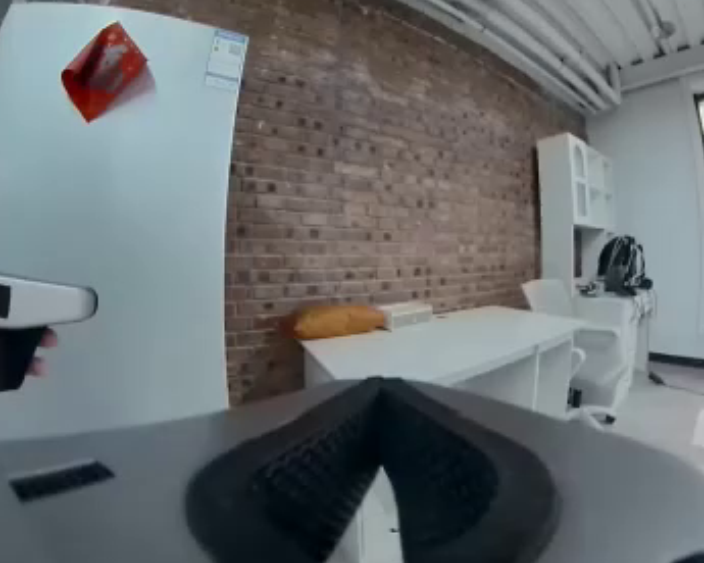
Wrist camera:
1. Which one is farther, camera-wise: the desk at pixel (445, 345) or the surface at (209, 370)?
The desk at pixel (445, 345).
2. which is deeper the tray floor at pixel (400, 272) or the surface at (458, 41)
Tray floor not visible.
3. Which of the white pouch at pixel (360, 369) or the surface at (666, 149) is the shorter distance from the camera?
Not in the image.
